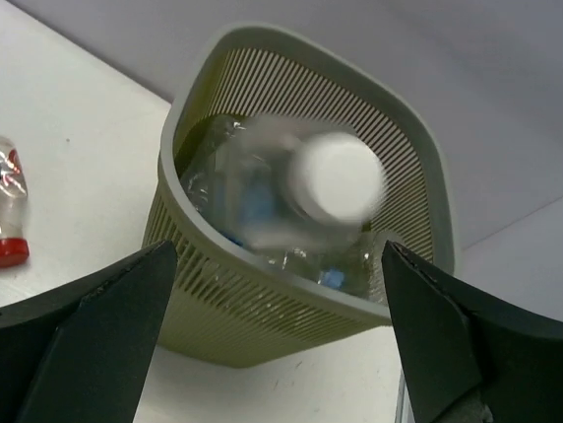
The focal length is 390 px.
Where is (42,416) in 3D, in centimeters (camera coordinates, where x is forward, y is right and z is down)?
(7.6, -4.6, 4.0)

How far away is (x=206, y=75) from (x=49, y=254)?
299 millimetres

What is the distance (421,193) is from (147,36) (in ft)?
1.55

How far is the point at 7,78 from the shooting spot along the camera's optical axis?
54.6 centimetres

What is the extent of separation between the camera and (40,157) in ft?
1.67

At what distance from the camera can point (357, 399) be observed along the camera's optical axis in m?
0.53

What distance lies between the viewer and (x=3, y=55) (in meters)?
0.56

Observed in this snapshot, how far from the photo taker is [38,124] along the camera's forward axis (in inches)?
20.92

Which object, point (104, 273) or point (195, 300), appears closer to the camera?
point (104, 273)

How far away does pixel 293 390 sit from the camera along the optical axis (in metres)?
0.50

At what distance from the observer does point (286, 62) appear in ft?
1.22

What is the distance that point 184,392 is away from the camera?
44.4 centimetres

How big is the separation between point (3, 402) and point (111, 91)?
2.076 feet

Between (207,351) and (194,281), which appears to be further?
(207,351)

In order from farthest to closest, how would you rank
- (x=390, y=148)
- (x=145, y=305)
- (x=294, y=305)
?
(x=390, y=148) > (x=294, y=305) > (x=145, y=305)

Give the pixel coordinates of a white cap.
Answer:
[336,176]

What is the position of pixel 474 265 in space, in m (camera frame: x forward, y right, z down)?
(0.663, 0.340, 0.095)

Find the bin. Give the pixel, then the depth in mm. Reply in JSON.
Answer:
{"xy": [275, 305], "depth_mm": 279}

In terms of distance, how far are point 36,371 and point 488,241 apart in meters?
0.72
